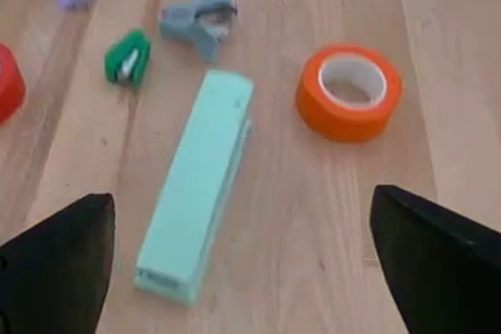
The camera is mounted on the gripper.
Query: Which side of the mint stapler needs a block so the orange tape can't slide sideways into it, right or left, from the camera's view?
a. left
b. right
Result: b.
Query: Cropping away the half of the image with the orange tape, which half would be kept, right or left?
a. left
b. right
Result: a.
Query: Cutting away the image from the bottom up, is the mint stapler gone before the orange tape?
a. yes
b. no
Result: a.
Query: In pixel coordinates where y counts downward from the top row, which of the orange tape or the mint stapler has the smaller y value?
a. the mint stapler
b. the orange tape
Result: b.
